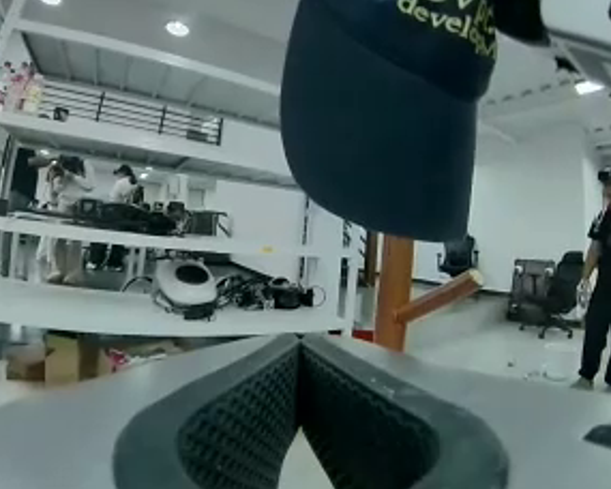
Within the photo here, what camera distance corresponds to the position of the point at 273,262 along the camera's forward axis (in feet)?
15.336

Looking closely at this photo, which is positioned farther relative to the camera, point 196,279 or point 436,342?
point 436,342

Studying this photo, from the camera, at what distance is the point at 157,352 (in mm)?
1343

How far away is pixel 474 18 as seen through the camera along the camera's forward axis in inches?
4.81

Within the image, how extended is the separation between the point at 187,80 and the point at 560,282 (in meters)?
4.530

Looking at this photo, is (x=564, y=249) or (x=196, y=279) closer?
(x=196, y=279)

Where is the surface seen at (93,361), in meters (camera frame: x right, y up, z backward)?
(-0.907, -0.543, -1.246)

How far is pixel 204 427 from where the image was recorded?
0.233 feet

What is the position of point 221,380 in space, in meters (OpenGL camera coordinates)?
(-0.021, -0.036, -0.083)

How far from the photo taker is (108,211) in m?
1.340

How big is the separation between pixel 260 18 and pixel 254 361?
2.442m

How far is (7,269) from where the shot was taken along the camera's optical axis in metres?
1.997

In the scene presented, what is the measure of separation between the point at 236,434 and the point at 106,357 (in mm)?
1439

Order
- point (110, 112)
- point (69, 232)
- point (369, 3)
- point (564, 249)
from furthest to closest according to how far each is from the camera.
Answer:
1. point (110, 112)
2. point (564, 249)
3. point (69, 232)
4. point (369, 3)

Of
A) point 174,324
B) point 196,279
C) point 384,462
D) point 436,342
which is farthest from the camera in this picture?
point 436,342

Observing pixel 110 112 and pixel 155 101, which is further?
pixel 110 112

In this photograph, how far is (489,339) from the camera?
131.33 inches

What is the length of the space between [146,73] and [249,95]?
552 millimetres

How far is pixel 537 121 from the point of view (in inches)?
140.82

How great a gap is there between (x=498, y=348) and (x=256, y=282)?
2.736 metres

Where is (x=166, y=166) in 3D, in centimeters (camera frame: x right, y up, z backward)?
(-79.1, 42.7, -168.6)

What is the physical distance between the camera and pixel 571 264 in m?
3.493

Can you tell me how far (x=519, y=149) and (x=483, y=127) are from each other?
2.992 feet
